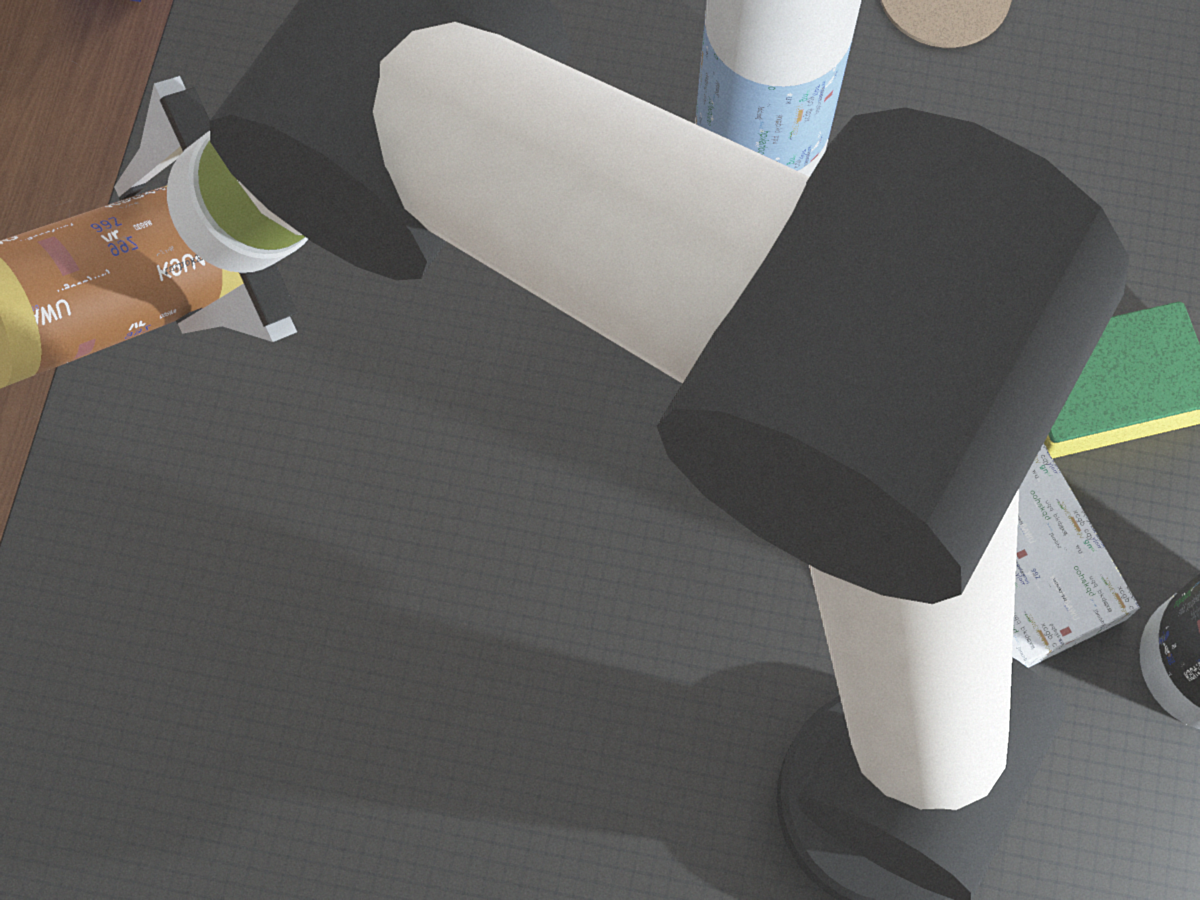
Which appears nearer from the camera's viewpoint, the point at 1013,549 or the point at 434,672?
the point at 1013,549

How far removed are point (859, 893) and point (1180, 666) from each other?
0.23 meters

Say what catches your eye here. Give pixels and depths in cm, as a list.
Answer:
- sponge (1133, 382): 111.5 cm

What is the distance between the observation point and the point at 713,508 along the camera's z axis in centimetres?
113.0

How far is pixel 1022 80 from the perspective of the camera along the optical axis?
48.32 inches

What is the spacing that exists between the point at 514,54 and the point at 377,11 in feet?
0.20

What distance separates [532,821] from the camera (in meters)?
1.07

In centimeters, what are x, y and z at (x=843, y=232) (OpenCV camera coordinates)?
(6.7, -6.0, 49.7)

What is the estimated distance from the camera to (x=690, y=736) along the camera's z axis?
108.3 centimetres

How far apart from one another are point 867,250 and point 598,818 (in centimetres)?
64.3

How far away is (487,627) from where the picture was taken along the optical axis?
1105 millimetres

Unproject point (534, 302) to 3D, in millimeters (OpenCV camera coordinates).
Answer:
(-43, -96, 1175)

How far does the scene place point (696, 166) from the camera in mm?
555

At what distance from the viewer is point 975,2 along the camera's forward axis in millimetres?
1242

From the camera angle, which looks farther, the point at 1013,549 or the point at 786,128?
the point at 786,128

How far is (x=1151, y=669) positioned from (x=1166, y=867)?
11.5cm

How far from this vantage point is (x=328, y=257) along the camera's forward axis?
46.71 inches

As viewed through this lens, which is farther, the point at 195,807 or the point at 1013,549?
the point at 195,807
